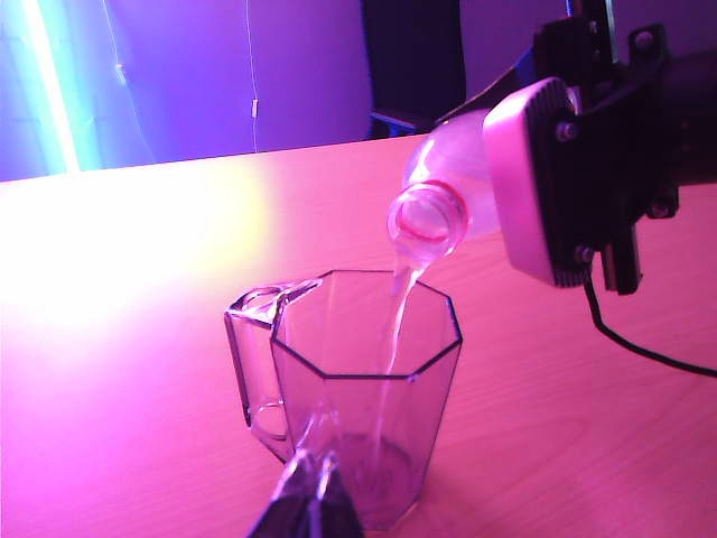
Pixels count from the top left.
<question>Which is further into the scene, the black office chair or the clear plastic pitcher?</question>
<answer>the black office chair</answer>
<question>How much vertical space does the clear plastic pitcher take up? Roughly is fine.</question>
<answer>11 centimeters</answer>
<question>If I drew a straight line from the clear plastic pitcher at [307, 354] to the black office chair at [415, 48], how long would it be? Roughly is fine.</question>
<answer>169 centimeters</answer>
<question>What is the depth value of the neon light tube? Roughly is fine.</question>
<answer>156 centimeters</answer>
